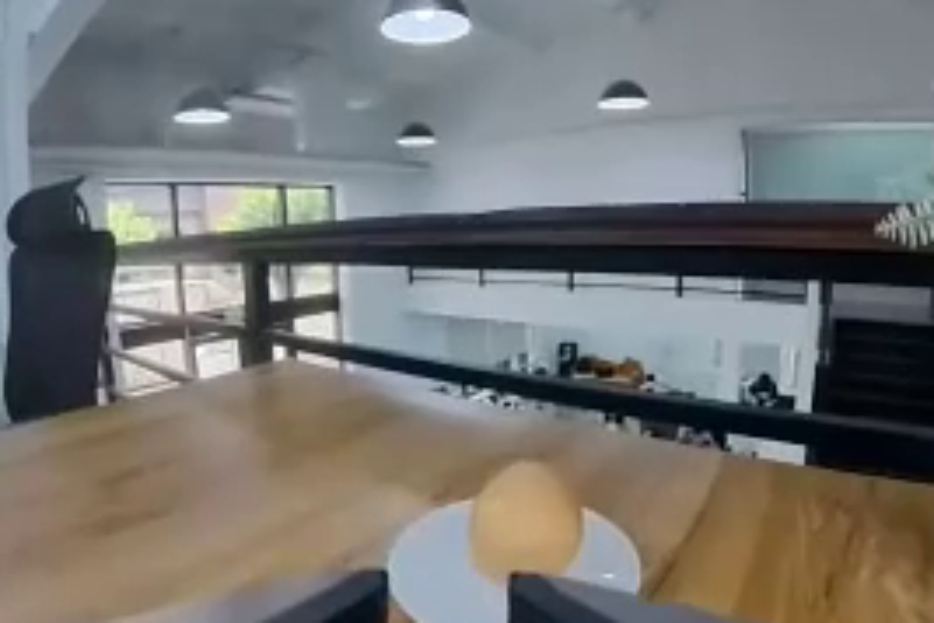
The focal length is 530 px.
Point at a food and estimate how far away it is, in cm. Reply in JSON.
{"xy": [522, 516], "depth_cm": 28.2}
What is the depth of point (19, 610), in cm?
26.1
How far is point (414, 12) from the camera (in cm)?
262.2
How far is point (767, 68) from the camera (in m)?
4.648
